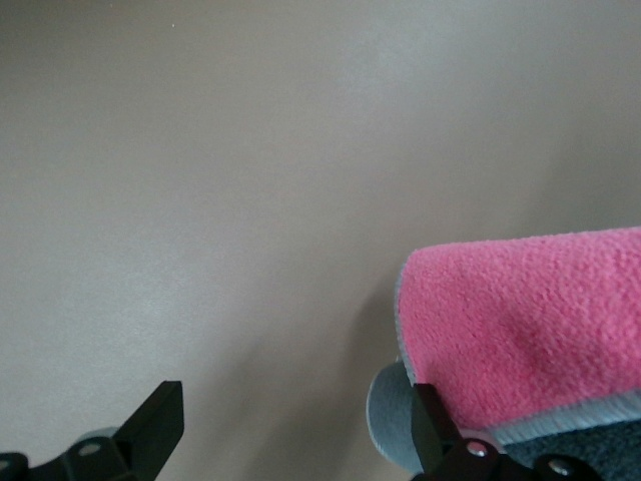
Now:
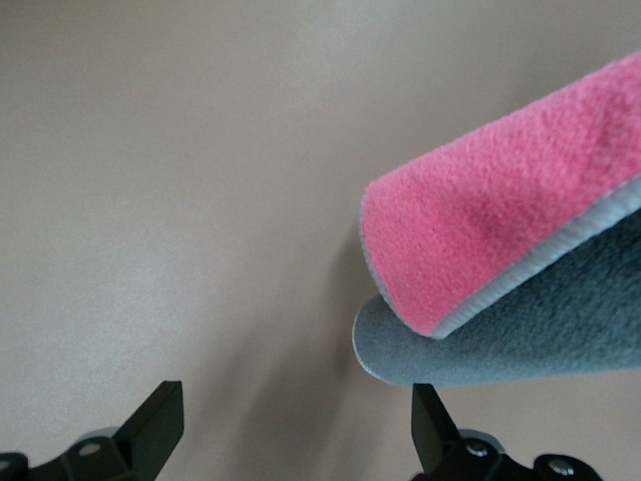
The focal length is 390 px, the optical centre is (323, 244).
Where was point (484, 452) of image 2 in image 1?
on the gripper
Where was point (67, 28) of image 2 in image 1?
[120, 55]
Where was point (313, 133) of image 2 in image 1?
[344, 180]
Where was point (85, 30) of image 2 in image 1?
[136, 58]
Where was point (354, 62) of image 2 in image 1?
[394, 111]
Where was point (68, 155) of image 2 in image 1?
[101, 178]
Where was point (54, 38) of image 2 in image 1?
[107, 64]
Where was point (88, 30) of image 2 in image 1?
[139, 59]
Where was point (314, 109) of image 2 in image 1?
[348, 155]
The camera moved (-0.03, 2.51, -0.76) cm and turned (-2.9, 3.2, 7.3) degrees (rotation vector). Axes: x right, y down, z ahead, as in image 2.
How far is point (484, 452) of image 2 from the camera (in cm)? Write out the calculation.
Match in image 1: it moves with the camera, so can't triangulate
Depth ≈ 10.2 cm
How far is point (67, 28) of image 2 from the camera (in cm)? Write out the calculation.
Match in image 1: (120, 55)
Lens distortion: small
With the camera's turn undone = (120, 55) rotated by (2.9, -3.2, -7.3) degrees = (61, 54)
Parallax in y = 54 - 28 = 26 px
Pixels from centre = 54 - 244 = -190 px
Depth = (focal length · move down - pixels from centre · move ahead) / parallax = (390 · 2.51 - (-190) · (-0.76)) / 26 = (978.9 - 144.4) / 26 = 834.5 / 26 = 32.1 cm
